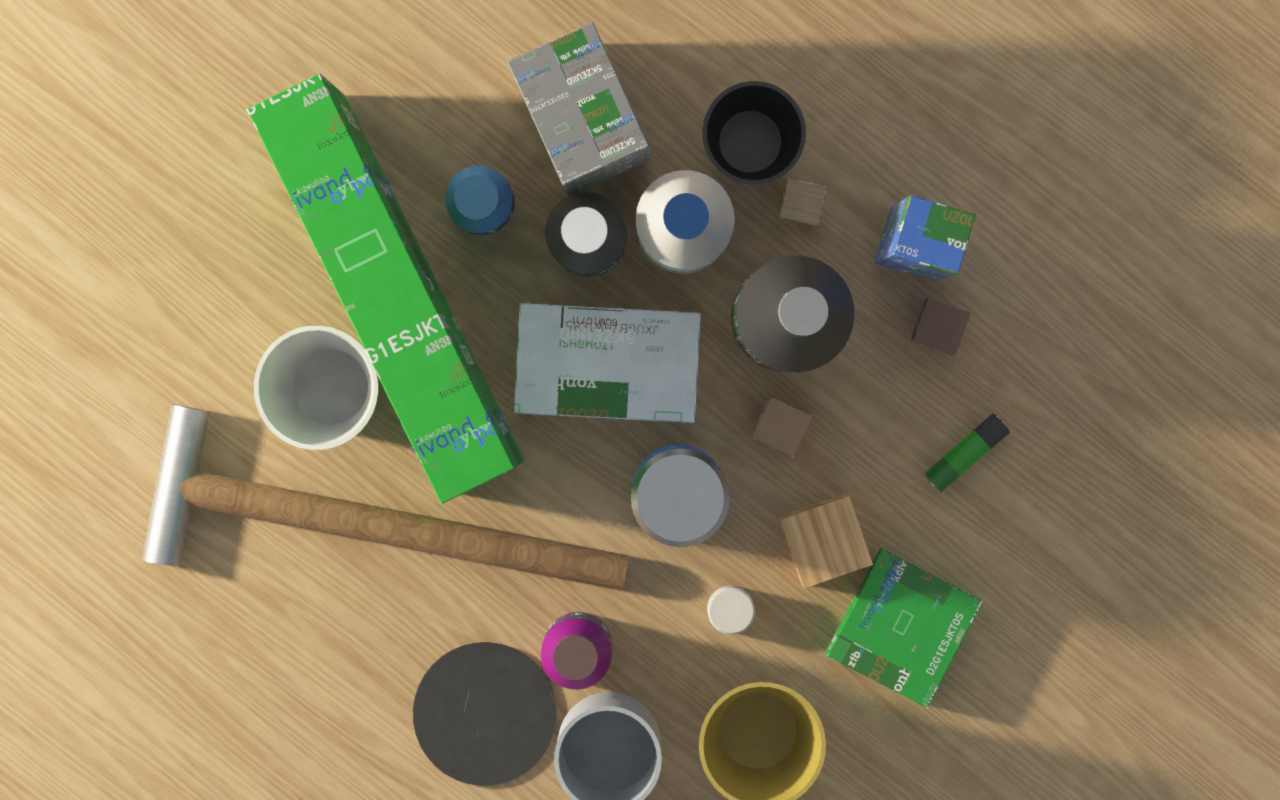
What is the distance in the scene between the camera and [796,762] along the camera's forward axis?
243.1 centimetres

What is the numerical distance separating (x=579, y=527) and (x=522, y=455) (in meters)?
0.06

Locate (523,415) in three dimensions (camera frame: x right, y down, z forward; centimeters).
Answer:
(-8.2, 1.1, 246.9)

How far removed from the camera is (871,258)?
2.47 metres

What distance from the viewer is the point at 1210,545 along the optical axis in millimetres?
2469

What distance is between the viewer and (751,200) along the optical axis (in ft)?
8.10

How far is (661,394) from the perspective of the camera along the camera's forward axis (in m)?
2.40

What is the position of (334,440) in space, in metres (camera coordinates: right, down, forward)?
(-0.205, 0.027, 2.366)

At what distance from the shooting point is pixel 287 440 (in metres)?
2.36

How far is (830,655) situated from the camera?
244.4cm

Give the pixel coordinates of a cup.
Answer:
[754, 132]

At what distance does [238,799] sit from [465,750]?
16.4cm

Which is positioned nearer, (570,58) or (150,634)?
(570,58)

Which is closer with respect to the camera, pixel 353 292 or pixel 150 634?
pixel 353 292

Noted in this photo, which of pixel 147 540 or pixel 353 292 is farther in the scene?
pixel 147 540

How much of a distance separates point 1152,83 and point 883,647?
43.7 centimetres

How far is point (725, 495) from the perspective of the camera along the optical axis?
7.706 feet

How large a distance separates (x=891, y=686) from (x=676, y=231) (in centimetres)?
37.8

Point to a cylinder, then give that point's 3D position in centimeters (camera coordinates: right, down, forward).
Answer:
(731, 610), at (6.4, 14.6, 244.4)
